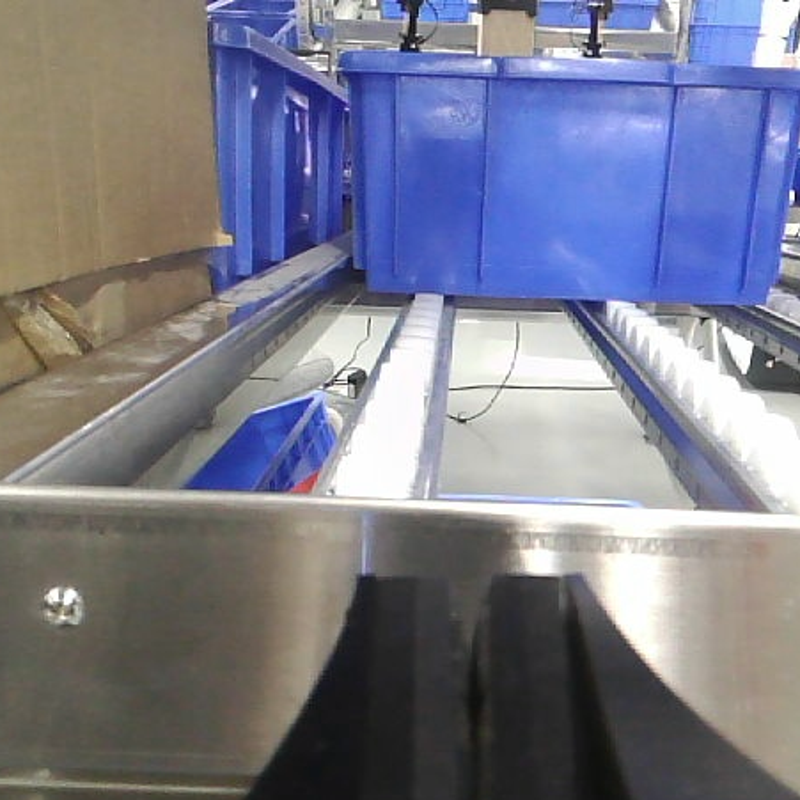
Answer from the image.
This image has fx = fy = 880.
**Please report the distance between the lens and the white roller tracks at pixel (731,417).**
38.9 centimetres

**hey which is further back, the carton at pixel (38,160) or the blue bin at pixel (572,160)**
the blue bin

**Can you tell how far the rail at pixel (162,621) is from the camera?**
20.5 centimetres

